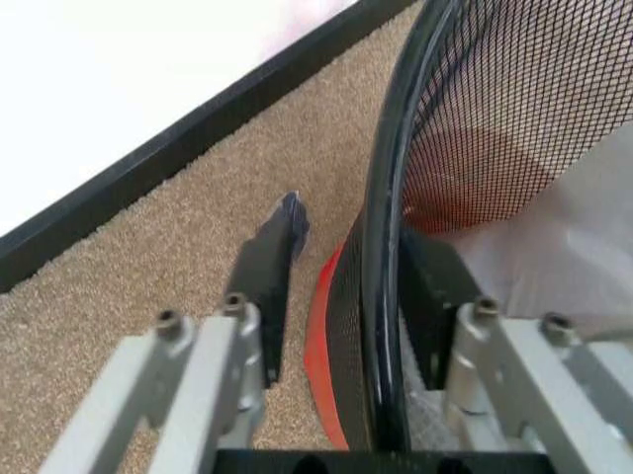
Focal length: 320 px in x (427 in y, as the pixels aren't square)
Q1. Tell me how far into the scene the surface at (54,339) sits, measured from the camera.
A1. 28.7cm

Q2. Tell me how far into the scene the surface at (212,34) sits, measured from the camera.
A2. 25.1cm

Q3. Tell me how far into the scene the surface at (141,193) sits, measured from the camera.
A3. 31.6cm

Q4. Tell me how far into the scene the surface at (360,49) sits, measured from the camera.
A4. 40.3cm

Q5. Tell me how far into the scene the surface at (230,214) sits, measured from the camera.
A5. 33.8cm

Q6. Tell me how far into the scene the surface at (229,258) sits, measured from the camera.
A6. 32.9cm

